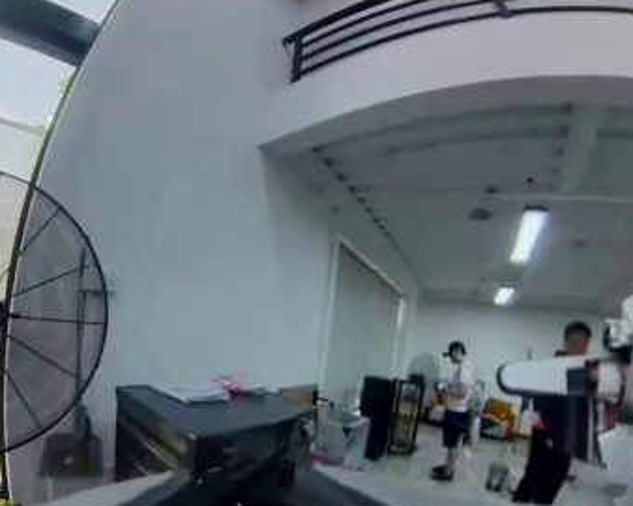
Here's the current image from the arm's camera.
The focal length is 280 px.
Measure the straight-line distance from pixel (178, 231) to pixel (201, 240). Answer in metres. Answer in a sentence. A straight line from pixel (178, 231) to pixel (201, 240) would be 0.15 m long.
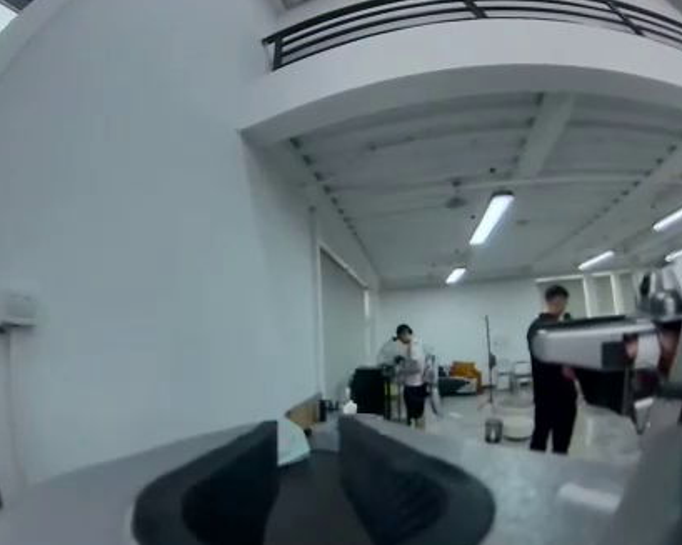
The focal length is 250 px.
Measure the straight-line distance from pixel (272, 385) to pixel (406, 172). Answer in metres. Answer in a sentence. A straight line from pixel (272, 385) to pixel (406, 172) would be 2.04 m long.
